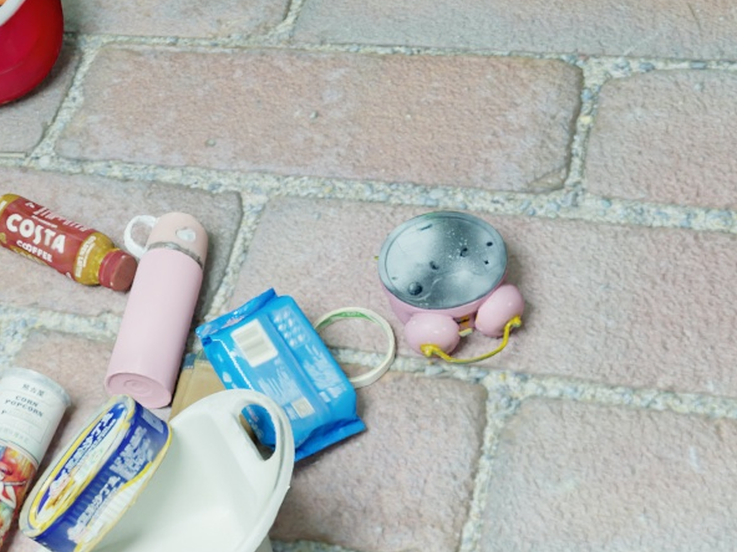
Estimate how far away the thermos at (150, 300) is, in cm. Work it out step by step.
Opposite edges: (171, 212), (145, 407)
True size across the line of sight: about 19.2 cm
Apparent size = sqrt((171 - 145)^2 + (407 - 212)^2) = 197 px
Focal length: about 1140 px
Depth = focal length * true size / apparent size = 1140 * 19.2 / 197 = 111.1 cm
